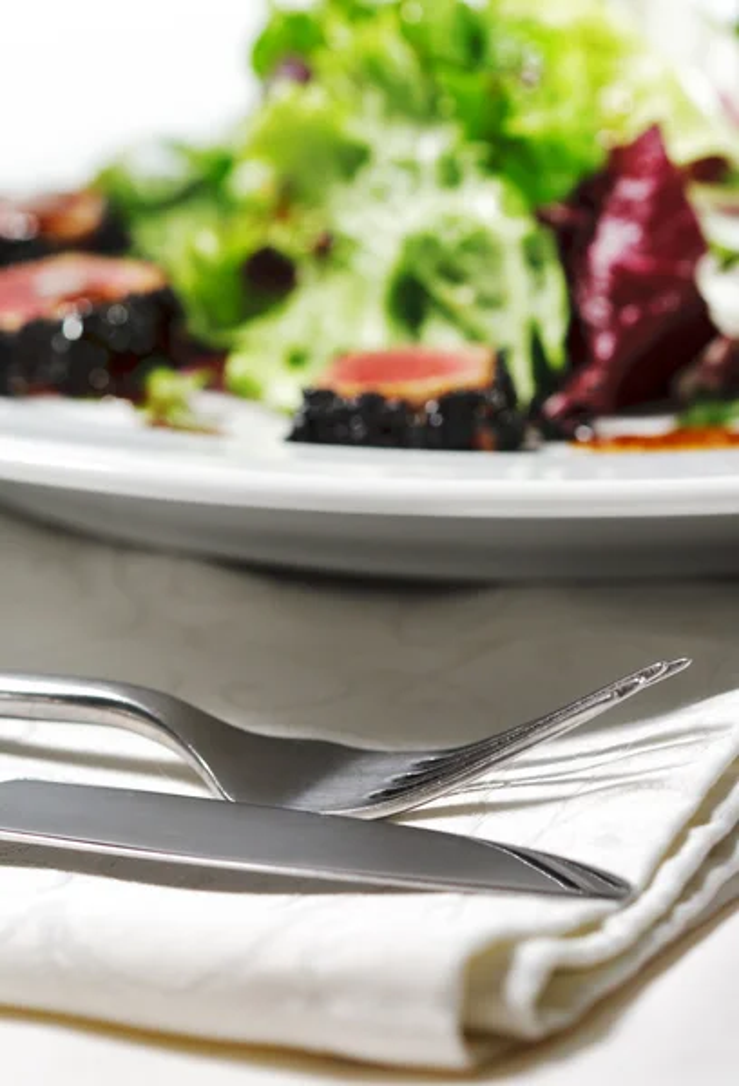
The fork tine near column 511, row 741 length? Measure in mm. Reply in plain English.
In the real world, the longest dimension of the fork tine near column 511, row 741 is about 47 millimetres.
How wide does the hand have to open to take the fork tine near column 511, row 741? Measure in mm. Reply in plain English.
The span of the fork tine near column 511, row 741 from edge to edge is 3 millimetres.
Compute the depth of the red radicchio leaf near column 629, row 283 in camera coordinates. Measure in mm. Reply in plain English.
The distance from the camera to the red radicchio leaf near column 629, row 283 comes out to 498 millimetres.
